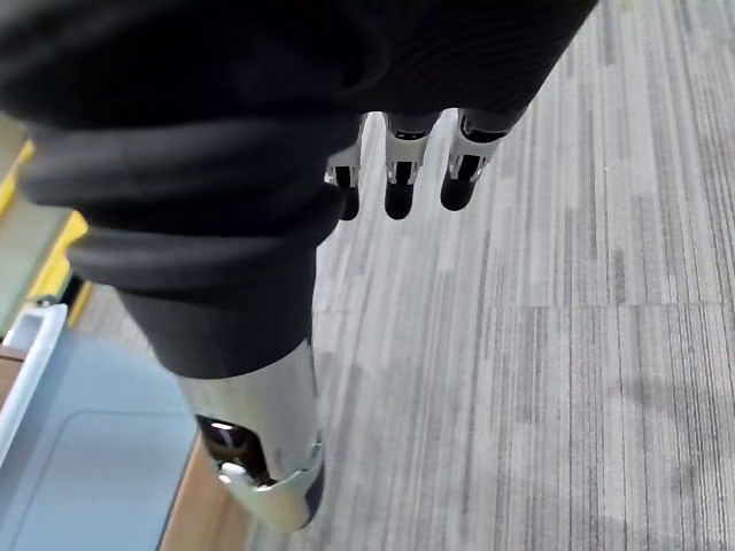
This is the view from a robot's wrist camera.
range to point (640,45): 25.2 in
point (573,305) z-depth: 21.2 in
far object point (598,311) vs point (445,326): point (445,326)
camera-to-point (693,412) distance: 16.5 in
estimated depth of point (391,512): 22.3 in
